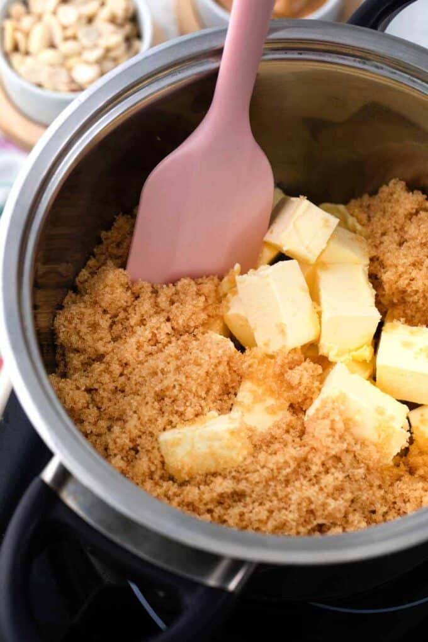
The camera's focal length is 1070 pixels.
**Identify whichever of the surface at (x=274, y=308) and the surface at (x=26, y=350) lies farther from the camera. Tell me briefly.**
The more distant is the surface at (x=274, y=308).

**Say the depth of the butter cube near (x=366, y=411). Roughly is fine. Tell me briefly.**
That's 15 inches.

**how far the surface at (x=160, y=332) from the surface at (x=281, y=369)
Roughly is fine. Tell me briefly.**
Approximately 2 inches.

